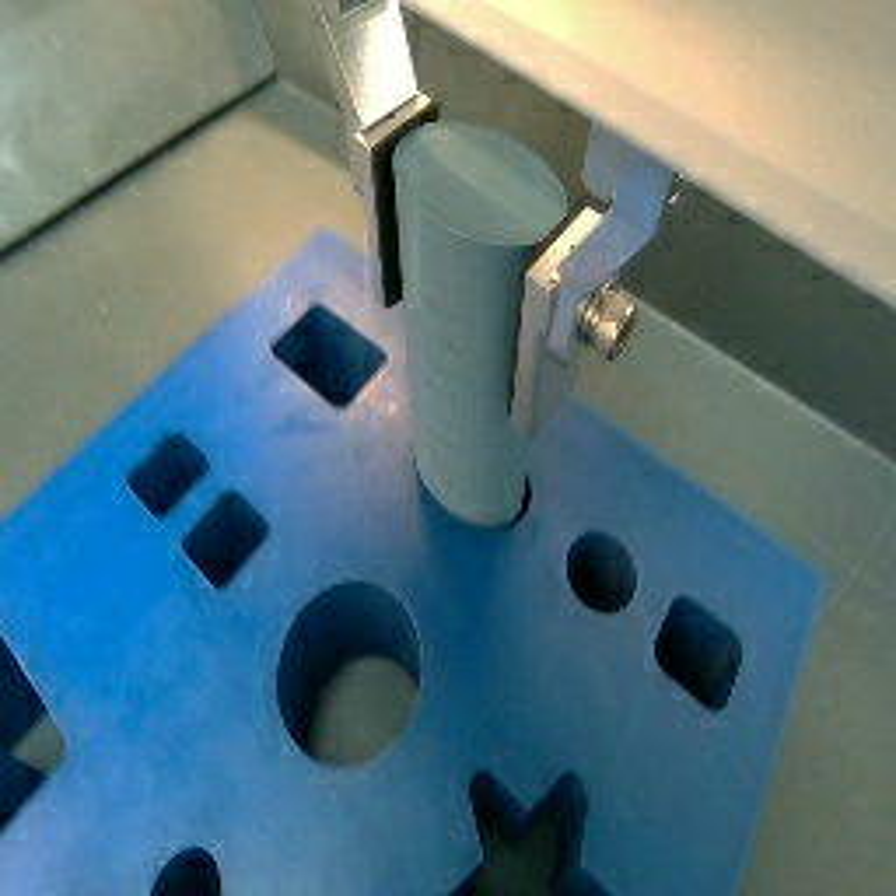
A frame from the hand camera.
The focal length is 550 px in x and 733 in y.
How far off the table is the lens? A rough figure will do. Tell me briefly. The lens's height over the table is 21 cm.
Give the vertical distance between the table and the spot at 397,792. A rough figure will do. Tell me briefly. The spot at 397,792 is 5 cm above the table.
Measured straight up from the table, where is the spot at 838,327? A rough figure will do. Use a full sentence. Relative to the table, the height of the spot at 838,327 is 3 cm.
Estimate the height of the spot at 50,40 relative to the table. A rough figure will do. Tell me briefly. The spot at 50,40 is 5 cm above the table.
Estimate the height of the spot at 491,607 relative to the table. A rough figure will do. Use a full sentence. Relative to the table, the height of the spot at 491,607 is 5 cm.
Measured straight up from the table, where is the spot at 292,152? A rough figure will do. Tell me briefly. The spot at 292,152 is 0 cm above the table.
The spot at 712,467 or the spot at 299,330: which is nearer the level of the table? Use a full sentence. Of the spot at 712,467 and the spot at 299,330, the spot at 712,467 is lower.
